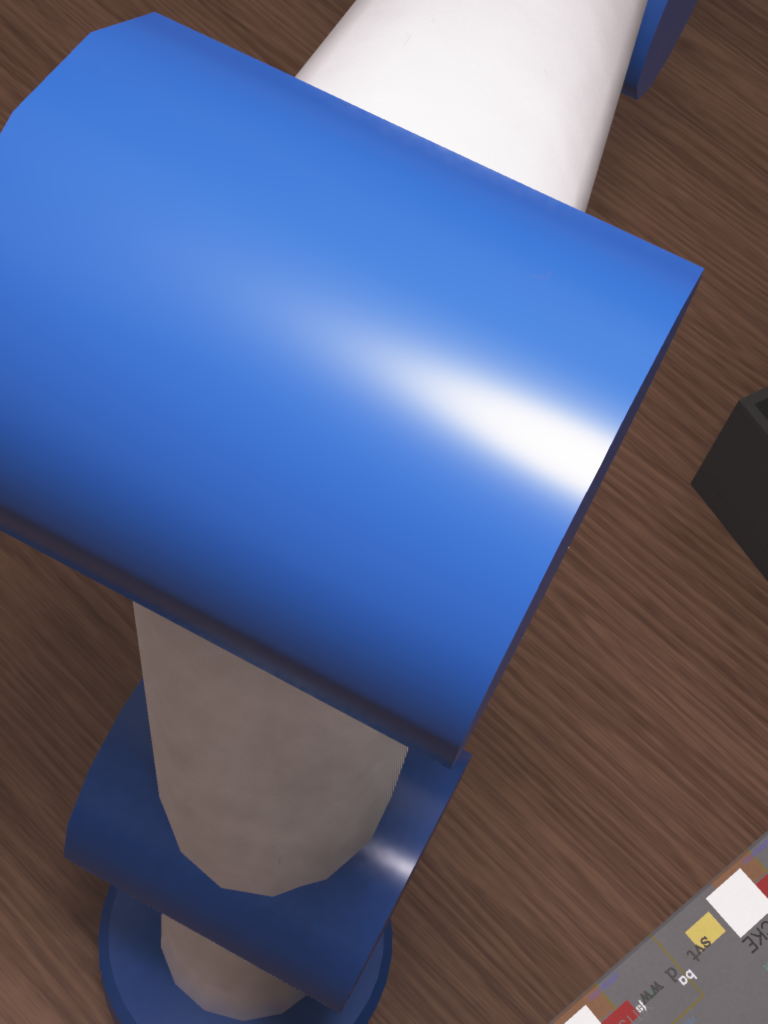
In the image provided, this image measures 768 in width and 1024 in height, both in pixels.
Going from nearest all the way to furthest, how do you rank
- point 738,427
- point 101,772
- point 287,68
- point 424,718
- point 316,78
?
point 424,718
point 316,78
point 101,772
point 738,427
point 287,68

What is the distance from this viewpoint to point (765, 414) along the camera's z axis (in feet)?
2.374

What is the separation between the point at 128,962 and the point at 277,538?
41.0 centimetres

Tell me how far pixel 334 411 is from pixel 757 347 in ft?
2.182

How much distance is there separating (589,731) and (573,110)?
42.9 cm

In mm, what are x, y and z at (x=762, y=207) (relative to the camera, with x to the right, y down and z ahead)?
(228, -183, 880)

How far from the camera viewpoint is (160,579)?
219 millimetres

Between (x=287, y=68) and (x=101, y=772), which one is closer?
(x=101, y=772)

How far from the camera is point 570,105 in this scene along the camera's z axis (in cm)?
29.8

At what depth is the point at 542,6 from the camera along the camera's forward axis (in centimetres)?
31.4

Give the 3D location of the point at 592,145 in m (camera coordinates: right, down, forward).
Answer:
(0.044, -0.078, 0.310)

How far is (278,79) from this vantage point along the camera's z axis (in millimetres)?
227

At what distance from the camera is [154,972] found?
56.5 centimetres

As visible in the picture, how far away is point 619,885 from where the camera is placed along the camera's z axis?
646 millimetres

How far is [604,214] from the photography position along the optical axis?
85.9 cm

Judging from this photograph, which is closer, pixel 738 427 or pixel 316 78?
pixel 316 78

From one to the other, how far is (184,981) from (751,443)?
36.4 cm

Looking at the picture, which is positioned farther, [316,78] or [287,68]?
[287,68]

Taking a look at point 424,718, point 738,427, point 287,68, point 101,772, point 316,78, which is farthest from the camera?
point 287,68

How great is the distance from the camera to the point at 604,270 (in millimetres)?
207

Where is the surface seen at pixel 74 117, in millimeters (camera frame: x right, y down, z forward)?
(-44, -56, 208)

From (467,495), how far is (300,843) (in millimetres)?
200

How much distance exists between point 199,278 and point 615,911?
0.500 m
